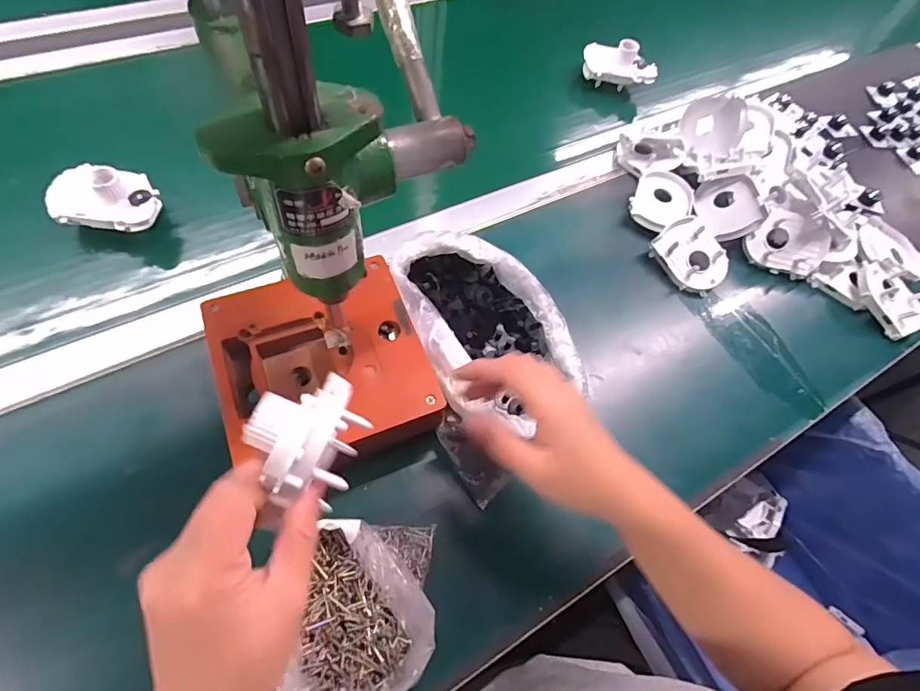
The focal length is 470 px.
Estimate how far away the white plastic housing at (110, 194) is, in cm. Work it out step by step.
Opposite edges: (46, 189), (163, 206)
Actual span ≈ 11.3 cm
Apparent span = √((163 − 46)² + (206 − 189)²) = 118 px
Depth = focal length × actual span / apparent span = 470 × 11.3 / 118 = 45.0 cm
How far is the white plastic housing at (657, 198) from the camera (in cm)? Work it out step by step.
Opposite edges: (628, 202), (693, 202)
Actual span ≈ 7.6 cm
Apparent span = 693 − 628 = 65 px
Depth = focal length × actual span / apparent span = 470 × 7.6 / 65 = 55.0 cm
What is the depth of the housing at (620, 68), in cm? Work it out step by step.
Opposite edges: (581, 67), (657, 67)
Actual span ≈ 10.6 cm
Apparent span = 657 − 581 = 76 px
Depth = focal length × actual span / apparent span = 470 × 10.6 / 76 = 65.6 cm
